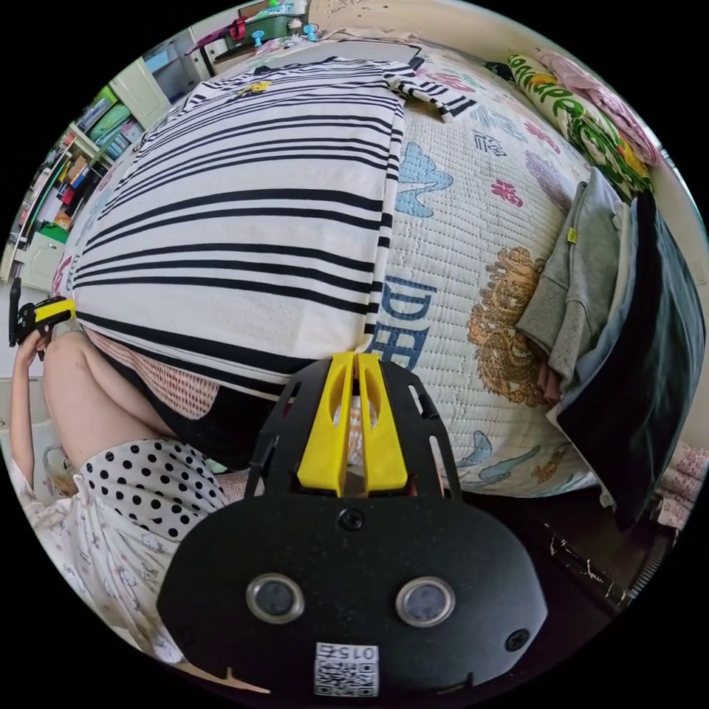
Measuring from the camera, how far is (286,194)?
19.8 cm

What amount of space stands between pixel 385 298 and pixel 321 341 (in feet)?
0.29

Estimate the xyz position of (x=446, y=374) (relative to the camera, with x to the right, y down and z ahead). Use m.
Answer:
(0.114, 0.018, 0.233)

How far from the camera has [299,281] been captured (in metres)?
0.21

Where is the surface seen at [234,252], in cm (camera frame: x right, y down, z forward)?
(-13.8, -12.5, 20.3)

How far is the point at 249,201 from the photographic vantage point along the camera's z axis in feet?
0.65

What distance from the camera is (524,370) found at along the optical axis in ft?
0.75

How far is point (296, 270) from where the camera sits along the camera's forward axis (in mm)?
205

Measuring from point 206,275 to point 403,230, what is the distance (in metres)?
0.25

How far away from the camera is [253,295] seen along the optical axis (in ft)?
0.67

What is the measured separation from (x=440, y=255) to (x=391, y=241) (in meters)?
0.07

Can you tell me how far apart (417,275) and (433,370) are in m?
0.11

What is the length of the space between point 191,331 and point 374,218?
0.834 ft

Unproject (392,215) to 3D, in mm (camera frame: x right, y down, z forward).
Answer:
(50, -173, 212)

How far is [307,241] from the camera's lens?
20.4 cm

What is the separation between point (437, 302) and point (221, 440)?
327 mm

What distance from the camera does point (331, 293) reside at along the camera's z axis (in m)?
0.21

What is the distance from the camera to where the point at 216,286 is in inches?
8.02
